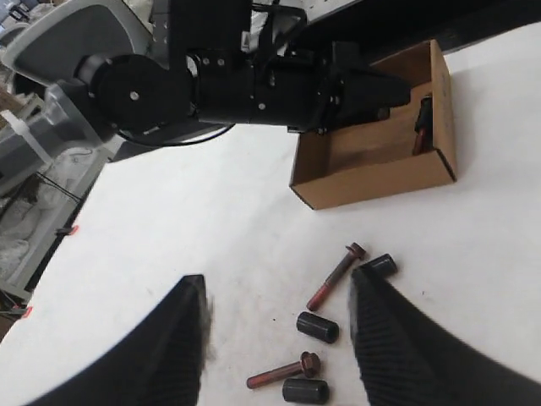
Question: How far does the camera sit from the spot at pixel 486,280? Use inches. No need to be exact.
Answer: 12 in

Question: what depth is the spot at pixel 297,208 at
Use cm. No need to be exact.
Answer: 48 cm

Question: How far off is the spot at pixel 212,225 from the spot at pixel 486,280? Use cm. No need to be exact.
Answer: 34 cm

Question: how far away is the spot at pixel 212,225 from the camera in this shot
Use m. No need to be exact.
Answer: 0.55 m

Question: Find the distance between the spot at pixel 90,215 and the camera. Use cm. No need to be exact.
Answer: 80 cm

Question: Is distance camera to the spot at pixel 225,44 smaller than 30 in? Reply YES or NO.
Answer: YES

